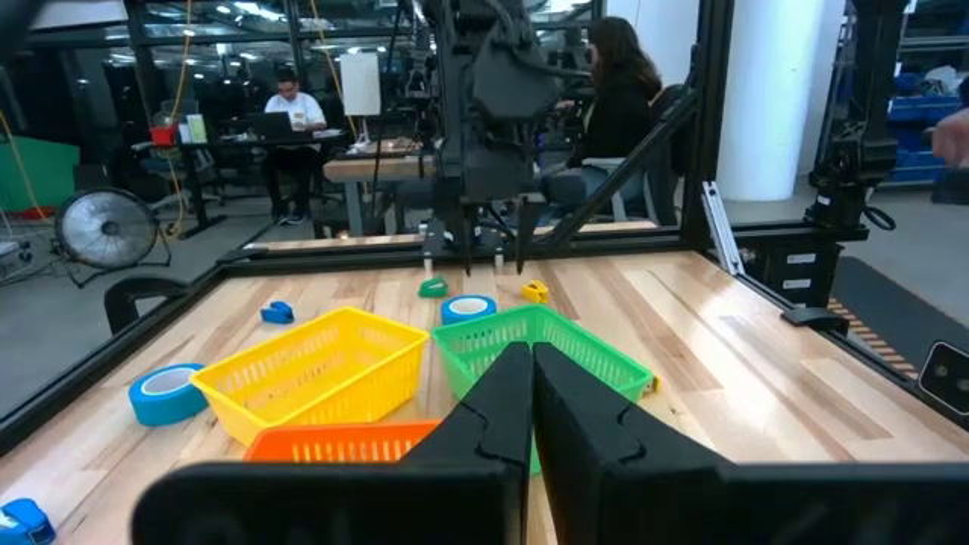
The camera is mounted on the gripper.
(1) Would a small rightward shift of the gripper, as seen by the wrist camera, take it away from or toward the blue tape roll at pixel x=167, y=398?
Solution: away from
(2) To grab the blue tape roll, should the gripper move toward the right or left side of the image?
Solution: left
